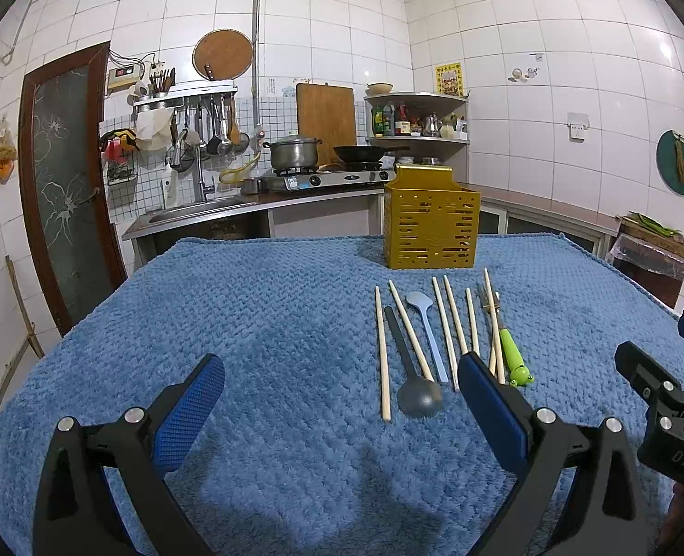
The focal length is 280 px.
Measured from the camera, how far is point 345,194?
1.28 meters

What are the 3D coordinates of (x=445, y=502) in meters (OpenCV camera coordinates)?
(0.065, 0.139, 0.126)

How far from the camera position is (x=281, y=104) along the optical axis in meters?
1.49

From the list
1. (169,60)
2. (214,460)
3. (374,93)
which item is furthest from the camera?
(374,93)

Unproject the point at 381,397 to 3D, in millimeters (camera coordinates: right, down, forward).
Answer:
(32, 98, 218)

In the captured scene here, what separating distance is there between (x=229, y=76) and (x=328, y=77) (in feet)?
2.22

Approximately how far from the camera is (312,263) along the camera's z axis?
1.583 ft

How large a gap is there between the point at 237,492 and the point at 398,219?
1.305ft

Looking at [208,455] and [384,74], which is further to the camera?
[384,74]

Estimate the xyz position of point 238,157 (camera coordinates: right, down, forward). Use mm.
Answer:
(-597, -699, 1473)

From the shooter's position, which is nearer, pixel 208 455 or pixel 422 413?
pixel 208 455

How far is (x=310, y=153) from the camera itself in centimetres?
132.2

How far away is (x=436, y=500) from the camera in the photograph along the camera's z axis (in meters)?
0.13

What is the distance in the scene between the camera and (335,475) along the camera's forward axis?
0.15m

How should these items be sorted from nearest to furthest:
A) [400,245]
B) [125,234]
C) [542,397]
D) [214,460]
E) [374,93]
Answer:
[214,460], [542,397], [400,245], [125,234], [374,93]

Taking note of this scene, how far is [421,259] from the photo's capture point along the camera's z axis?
17.67 inches

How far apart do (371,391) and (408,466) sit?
77mm

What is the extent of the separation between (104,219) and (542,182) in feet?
8.50

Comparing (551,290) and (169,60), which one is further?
(169,60)

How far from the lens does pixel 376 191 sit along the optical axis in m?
1.38

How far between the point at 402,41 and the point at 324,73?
0.90 m

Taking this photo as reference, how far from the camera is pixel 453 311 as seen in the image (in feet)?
1.06

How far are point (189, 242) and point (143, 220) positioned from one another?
783mm
